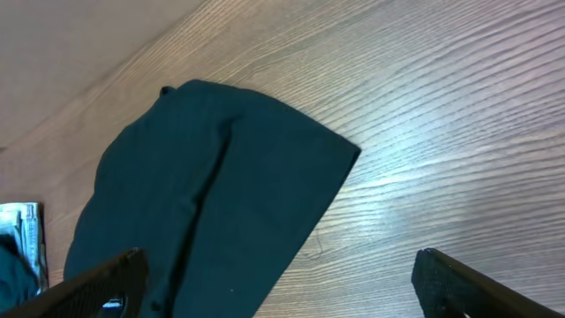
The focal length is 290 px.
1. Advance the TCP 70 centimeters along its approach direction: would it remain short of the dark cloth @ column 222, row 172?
no
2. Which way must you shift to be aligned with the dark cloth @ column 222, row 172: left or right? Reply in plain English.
Aligning the TCP with the dark cloth @ column 222, row 172 requires a shift to the left.
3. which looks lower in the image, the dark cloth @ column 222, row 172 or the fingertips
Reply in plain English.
In the image, the fingertips appear lower than the dark cloth @ column 222, row 172.
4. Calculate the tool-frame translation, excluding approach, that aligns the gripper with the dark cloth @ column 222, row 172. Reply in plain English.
To line the gripper up with the dark cloth @ column 222, row 172 in its own frame, it should move 9.3 centimeters left and 14.1 centimeters down.
